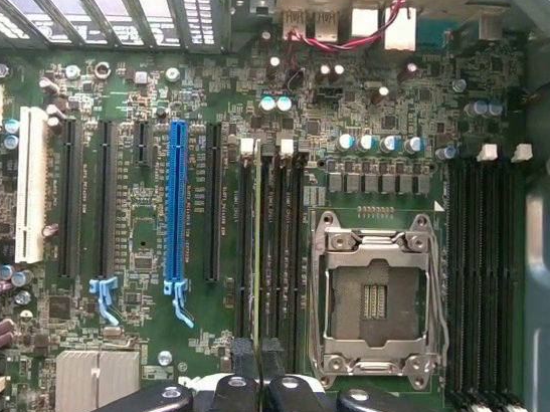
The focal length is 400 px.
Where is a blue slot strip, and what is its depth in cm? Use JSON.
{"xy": [174, 284], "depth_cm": 22.0}
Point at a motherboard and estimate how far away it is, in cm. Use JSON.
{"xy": [181, 204], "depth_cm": 22.5}
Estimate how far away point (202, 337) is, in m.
0.23
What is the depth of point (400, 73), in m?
0.23
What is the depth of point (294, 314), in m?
0.23
